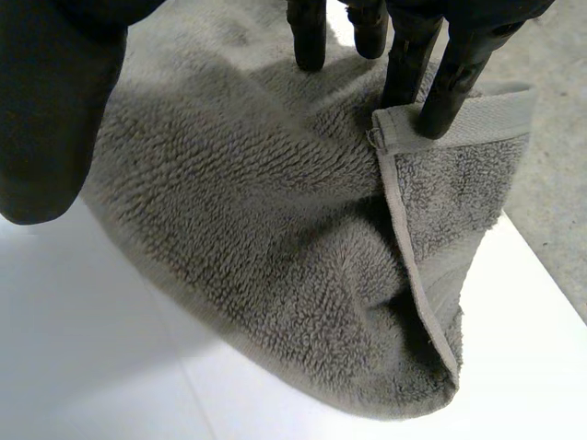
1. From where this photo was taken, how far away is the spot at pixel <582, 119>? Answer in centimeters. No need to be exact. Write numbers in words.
forty-six centimetres
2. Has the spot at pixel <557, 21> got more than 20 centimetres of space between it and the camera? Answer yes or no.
yes
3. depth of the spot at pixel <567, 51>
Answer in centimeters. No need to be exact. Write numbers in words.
forty-six centimetres
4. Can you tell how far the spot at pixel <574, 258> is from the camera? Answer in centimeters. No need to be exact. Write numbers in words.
forty-nine centimetres
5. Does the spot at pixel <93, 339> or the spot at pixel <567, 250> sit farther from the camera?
the spot at pixel <567, 250>
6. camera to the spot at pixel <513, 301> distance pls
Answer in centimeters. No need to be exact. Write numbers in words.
forty centimetres
